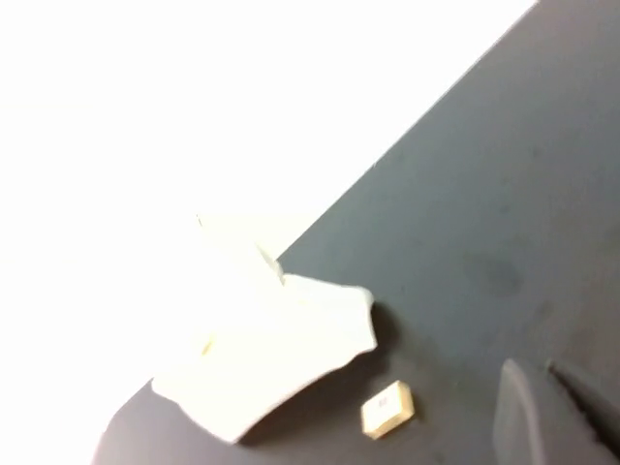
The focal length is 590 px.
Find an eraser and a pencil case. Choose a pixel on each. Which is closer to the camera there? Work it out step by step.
Eraser: pixel (387, 409), depth ≈ 40.2 cm
Pencil case: pixel (271, 358), depth ≈ 48.5 cm
Depths: 40.2 < 48.5
Closer to the camera: eraser
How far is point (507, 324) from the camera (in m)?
0.375
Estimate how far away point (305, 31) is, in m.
0.635
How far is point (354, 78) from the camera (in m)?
0.662
